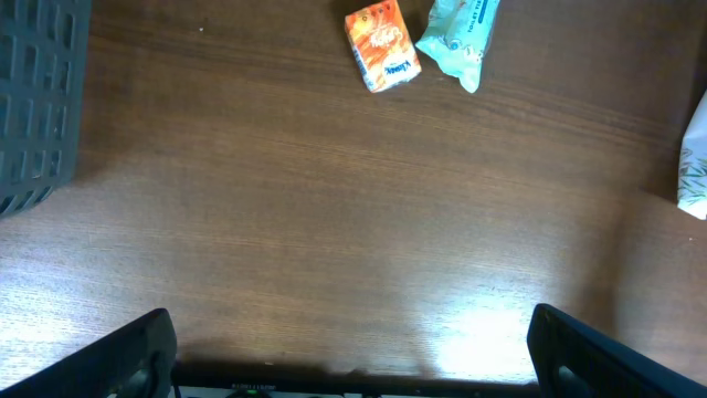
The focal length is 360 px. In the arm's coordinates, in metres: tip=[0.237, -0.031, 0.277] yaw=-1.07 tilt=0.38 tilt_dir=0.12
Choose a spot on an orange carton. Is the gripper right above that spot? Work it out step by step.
Orange carton: pixel (377, 31)
Where the gripper would land: (313, 204)
Gap right in the image ≈ 0.059 m
Gap up in the image ≈ 0.168 m
Image right, in the arm's axes = (cos(yaw), sin(yaw)) = (cos(-1.07), sin(-1.07)) = (0.480, -0.877)
Image up, in the arm's axes = (-sin(yaw), cos(yaw)) = (0.877, 0.480)
Move = gap right * image right + gap up * image up = 0.059 * (0.480, -0.877) + 0.168 * (0.877, 0.480) = (0.176, 0.029) m
Goal = tip + move = (0.237, -0.031) + (0.176, 0.029) = (0.413, -0.002) m
Distance to move = sqrt(0.176^2 + 0.029^2) = 0.178 m
Lined up (within 0.02 m)? 0.178 >= 0.02, so no
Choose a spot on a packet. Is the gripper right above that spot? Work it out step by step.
Packet: pixel (455, 40)
Where the gripper would land: (313, 204)
Gap right in the image ≈ 0.132 m
Gap up in the image ≈ 0.160 m
Image right, in the arm's axes = (cos(yaw), sin(yaw)) = (cos(-1.07), sin(-1.07)) = (0.480, -0.877)
Image up, in the arm's axes = (-sin(yaw), cos(yaw)) = (0.877, 0.480)
Move = gap right * image right + gap up * image up = 0.132 * (0.480, -0.877) + 0.160 * (0.877, 0.480) = (0.204, -0.039) m
Goal = tip + move = (0.237, -0.031) + (0.204, -0.039) = (0.441, -0.070) m
Distance to move = sqrt(0.204^2 + (-0.039)^2) = 0.208 m
Lined up (within 0.02 m)? 0.208 >= 0.02, so no
